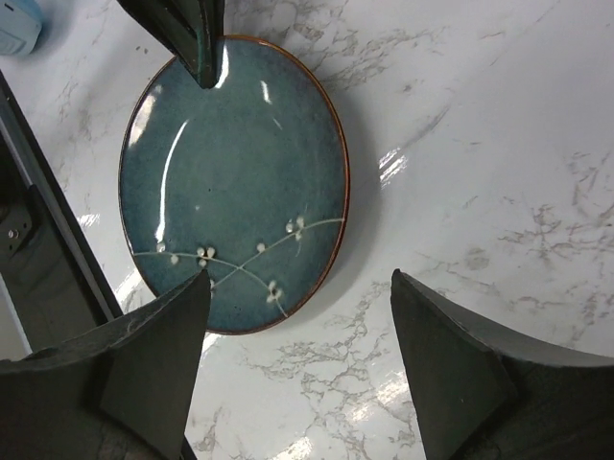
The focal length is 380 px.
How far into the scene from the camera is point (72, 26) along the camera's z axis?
40.3 cm

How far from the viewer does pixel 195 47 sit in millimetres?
261

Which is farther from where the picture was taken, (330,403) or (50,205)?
(50,205)

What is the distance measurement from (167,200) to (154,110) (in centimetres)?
7.6

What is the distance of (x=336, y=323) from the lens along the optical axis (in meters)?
0.26

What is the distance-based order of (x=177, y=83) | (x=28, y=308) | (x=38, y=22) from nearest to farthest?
(x=177, y=83), (x=38, y=22), (x=28, y=308)

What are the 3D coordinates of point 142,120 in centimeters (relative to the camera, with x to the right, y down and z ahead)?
(-13.8, -9.4, 31.6)

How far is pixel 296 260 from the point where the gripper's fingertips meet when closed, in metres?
0.11

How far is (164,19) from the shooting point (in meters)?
0.25

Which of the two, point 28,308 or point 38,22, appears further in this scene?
point 28,308

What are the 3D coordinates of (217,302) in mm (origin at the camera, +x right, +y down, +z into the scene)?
(-67, 55, 286)

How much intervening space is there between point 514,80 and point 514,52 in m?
0.02

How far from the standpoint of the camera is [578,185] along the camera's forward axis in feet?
0.64

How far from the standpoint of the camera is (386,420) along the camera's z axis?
0.793ft

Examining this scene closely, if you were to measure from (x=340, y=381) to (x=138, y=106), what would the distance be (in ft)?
0.90

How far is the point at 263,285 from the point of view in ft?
0.89

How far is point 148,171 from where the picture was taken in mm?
318

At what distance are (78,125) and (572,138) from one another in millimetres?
438

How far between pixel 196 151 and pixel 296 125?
0.314 ft

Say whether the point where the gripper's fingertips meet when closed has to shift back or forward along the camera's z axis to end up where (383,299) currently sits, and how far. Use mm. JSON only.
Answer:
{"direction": "forward", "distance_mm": 94}

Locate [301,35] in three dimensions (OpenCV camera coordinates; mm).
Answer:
(-3, -142, 272)

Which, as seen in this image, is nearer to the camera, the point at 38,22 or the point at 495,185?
the point at 495,185

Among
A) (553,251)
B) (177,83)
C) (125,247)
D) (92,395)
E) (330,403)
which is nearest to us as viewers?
(92,395)

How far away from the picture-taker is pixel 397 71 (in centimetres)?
23.9

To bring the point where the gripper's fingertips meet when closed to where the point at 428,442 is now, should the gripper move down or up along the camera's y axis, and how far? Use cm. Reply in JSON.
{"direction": "down", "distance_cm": 4.0}

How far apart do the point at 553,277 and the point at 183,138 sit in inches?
10.96

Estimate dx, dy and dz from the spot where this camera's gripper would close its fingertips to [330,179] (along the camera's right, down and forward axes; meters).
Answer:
(0.018, -0.054, 0.094)
